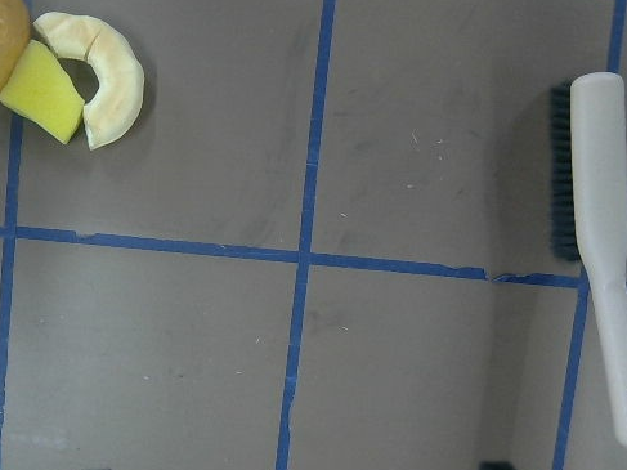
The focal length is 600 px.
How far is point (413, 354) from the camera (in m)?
0.502
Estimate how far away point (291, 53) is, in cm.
48.0
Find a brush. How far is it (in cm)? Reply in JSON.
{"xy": [604, 249], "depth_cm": 43.8}
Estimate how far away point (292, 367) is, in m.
0.503
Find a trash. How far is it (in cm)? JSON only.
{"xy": [37, 76], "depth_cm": 45.6}
